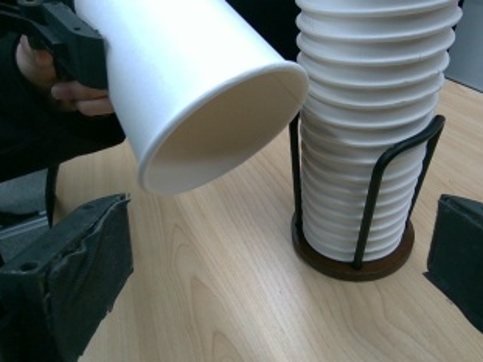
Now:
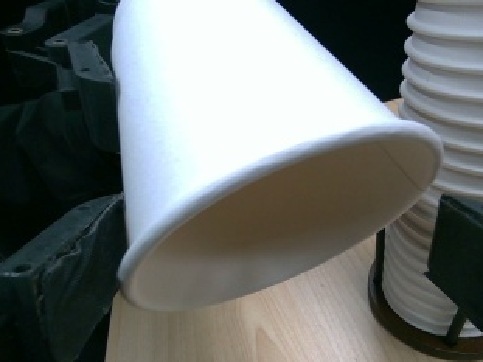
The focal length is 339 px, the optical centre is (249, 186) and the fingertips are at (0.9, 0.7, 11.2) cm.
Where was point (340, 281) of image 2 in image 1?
[268, 229]
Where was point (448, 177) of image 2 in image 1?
[337, 114]
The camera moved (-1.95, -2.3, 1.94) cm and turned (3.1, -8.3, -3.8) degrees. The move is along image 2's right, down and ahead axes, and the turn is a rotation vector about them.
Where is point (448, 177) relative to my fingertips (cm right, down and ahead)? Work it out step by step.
Match in image 1: (337, 114)
Lens distortion: small
Corrected for the turn = (337, 114) rotated by (-3.1, 8.3, 3.8) degrees = (395, 138)
Shift in x = 395 - 448 = -53 px
Pixels from centre = 395 - 249 = 146 px
Depth = (focal length · move right - pixels from centre · move ahead) / shift = (339 · (-1.95) - 146 · 1.94) / (-53) = (-661.05 - 283.24) / (-53) = -944.29 / (-53) = 17.8 cm
Right of the camera = (x - centre x) · depth / focal length = (448 - 249) · 17.8 / 339 = 10.4 cm
Down from the camera = (y - centre y) · depth / focal length = (177 - 186) · 17.8 / 339 = -0.5 cm
Offset = (right, down, depth) - fingertips = (10.4, -0.5, 17.8) - (0.9, 0.7, 11.2) = (9.5, -1.2, 6.6) cm
If I closed now, would that point be between the fingertips? no
